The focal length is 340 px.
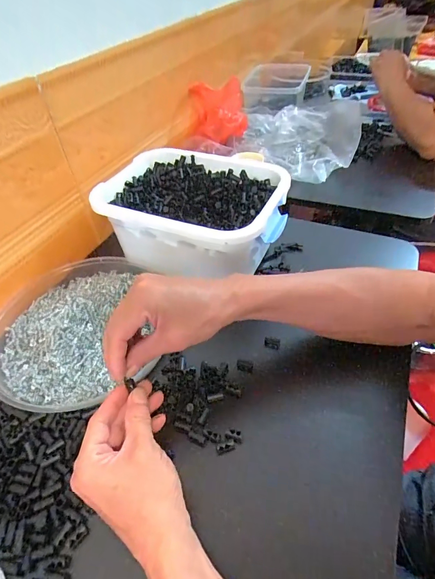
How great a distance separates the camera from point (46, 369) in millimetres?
393

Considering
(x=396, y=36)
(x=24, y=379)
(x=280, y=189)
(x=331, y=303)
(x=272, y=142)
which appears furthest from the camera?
(x=396, y=36)

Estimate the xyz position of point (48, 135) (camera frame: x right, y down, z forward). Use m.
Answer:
(-0.225, -0.205, 0.448)

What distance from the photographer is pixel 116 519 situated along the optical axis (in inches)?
9.89

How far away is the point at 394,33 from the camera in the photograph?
2.17m

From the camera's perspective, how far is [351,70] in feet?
4.89

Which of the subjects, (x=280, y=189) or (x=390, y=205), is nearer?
(x=280, y=189)

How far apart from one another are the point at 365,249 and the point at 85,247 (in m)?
0.47

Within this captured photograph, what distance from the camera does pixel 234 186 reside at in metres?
0.52

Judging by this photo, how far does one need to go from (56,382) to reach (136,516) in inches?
7.55

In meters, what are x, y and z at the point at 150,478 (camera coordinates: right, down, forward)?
(-0.052, 0.148, 0.262)

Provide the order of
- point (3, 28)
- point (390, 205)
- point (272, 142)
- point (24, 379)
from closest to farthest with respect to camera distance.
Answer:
point (24, 379) < point (390, 205) < point (272, 142) < point (3, 28)

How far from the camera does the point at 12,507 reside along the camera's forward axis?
0.30 meters

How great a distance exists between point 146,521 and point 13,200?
0.40 m

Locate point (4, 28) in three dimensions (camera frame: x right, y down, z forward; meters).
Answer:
(-0.708, -0.870, 1.119)

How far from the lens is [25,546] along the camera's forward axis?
11.15 inches

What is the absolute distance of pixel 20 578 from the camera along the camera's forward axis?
0.27 metres

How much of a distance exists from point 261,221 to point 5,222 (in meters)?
0.32

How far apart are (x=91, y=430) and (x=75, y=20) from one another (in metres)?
1.25

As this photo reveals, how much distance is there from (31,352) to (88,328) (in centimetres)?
7.6

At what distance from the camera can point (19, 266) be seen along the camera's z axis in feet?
1.49

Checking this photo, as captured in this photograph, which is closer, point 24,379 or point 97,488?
point 97,488

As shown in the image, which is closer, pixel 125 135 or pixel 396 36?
pixel 125 135
